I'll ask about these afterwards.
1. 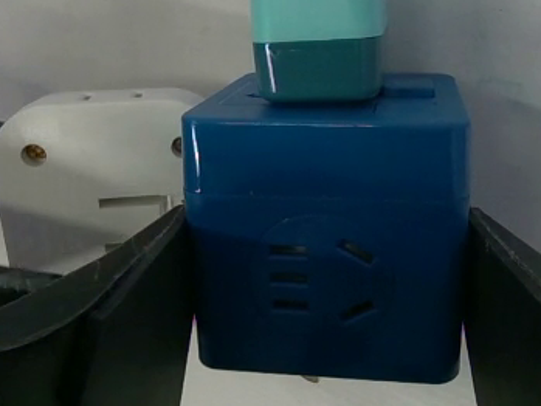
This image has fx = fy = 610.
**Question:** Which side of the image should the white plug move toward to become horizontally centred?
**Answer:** right

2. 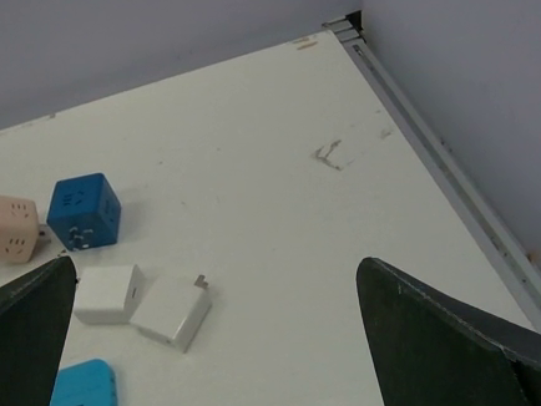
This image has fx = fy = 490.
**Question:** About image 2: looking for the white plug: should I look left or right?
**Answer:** left

